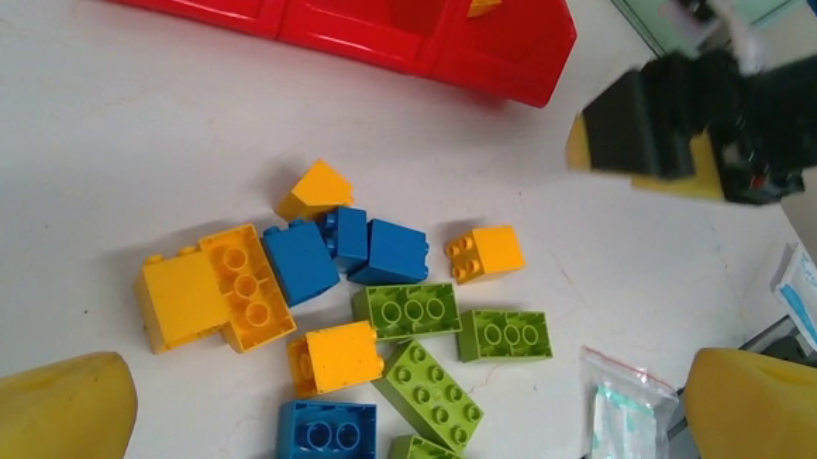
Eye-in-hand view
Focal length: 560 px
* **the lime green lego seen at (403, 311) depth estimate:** 0.334 meters.
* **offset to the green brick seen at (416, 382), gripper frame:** 0.007 meters to the right; 0.176 meters down; 0.168 meters forward.
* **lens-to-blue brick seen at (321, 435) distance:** 0.283 meters.
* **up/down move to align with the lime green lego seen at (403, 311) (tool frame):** 0.147 meters down.
